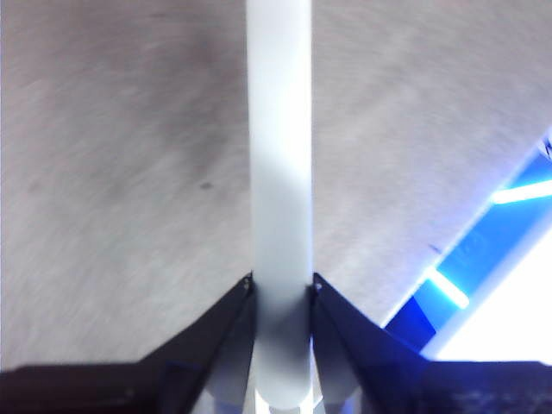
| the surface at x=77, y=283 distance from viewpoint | 273 mm. |
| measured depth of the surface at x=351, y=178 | 256 mm. |
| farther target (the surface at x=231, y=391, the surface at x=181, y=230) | The surface at x=181, y=230. |
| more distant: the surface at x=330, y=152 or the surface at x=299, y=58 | The surface at x=330, y=152. |
